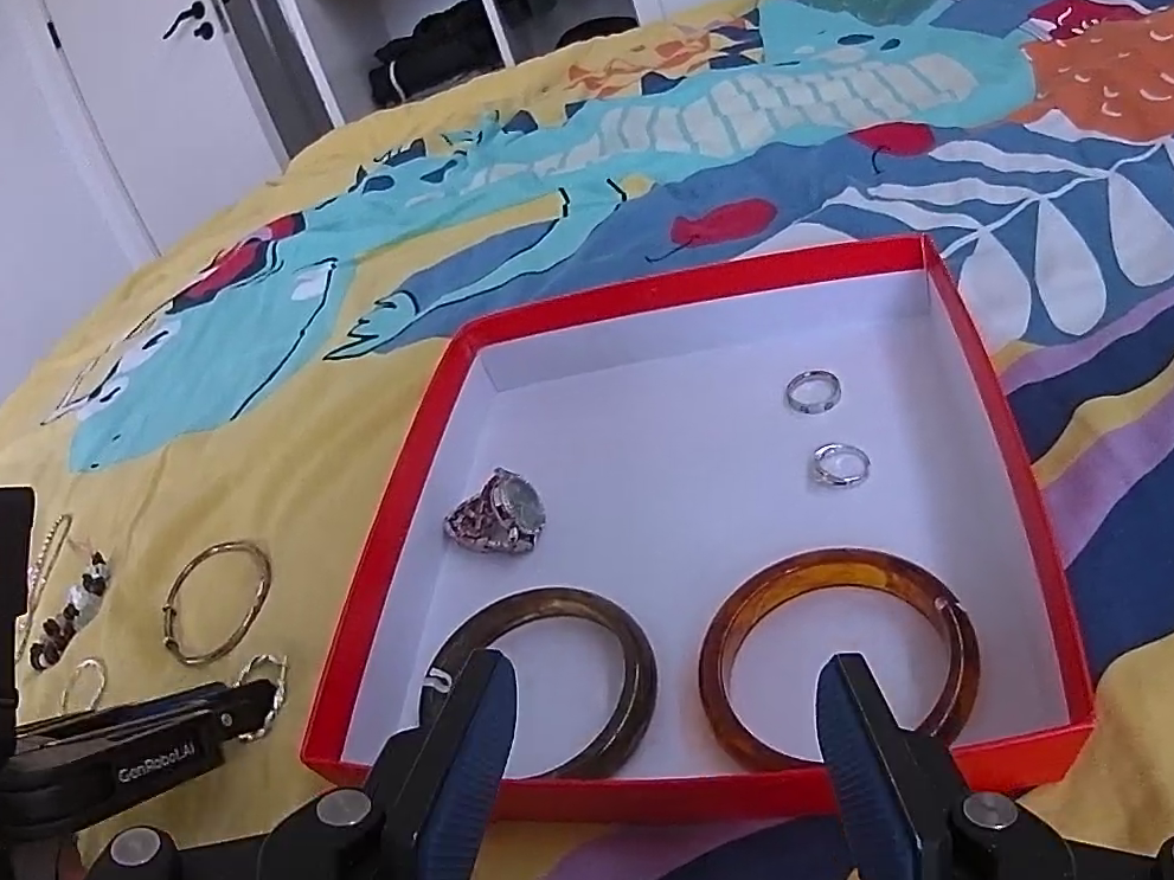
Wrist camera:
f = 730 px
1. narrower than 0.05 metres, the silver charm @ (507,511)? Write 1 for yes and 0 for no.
1
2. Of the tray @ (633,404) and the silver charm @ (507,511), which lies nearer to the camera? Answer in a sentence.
Comparing the tray @ (633,404) and the silver charm @ (507,511), the smaller distance from the camera belongs to the silver charm.
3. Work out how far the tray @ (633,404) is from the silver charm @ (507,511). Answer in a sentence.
The silver charm @ (507,511) lies at a distance from the tray @ (633,404) of about 0.076 metres.
